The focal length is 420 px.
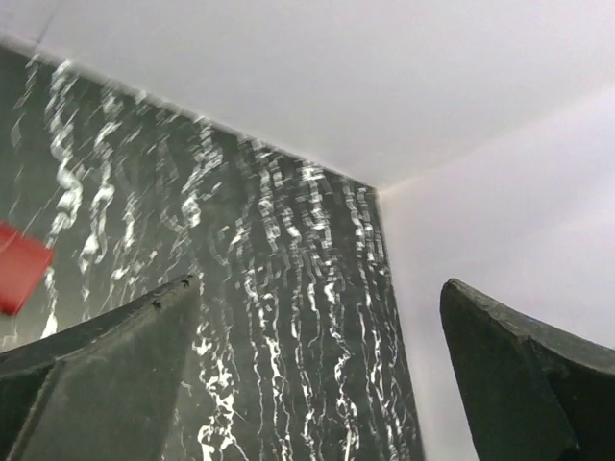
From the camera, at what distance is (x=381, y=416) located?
80.9cm

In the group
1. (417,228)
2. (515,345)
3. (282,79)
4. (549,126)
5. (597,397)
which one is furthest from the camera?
(417,228)

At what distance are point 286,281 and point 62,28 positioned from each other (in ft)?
1.60

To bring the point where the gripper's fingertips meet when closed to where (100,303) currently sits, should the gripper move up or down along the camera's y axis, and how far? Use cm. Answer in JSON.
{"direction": "down", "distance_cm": 6.9}

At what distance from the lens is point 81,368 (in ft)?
0.26

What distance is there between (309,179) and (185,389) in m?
0.49

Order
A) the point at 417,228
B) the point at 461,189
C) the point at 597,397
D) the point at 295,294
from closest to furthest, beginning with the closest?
1. the point at 597,397
2. the point at 295,294
3. the point at 461,189
4. the point at 417,228

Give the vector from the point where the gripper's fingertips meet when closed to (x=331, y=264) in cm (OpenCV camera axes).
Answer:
(4.5, 5.1, 70.2)

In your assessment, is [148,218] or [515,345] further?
[148,218]

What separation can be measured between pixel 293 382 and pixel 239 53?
517 mm

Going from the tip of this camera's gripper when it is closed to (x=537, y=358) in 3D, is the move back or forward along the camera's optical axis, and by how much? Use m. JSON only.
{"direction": "back", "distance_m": 0.069}

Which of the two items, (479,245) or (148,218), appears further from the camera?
(479,245)

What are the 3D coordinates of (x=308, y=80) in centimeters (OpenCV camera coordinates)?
(0.3, -24.3, 67.2)

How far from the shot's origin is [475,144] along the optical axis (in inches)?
36.53

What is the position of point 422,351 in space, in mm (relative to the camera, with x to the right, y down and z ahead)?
(263, 278, 935)

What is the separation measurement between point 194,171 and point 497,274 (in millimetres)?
633

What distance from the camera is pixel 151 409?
111 mm

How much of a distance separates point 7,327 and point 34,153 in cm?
20.7

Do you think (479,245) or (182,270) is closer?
(182,270)

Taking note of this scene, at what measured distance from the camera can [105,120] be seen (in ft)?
1.94

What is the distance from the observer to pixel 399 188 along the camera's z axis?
1069mm

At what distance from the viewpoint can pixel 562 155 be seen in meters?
0.80

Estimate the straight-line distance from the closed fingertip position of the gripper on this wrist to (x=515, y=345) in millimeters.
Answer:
73

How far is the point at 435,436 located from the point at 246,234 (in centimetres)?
60.5

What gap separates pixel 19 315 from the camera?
1.461ft

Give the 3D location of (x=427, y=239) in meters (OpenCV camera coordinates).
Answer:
(0.287, 0.022, 0.983)

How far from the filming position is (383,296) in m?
0.95
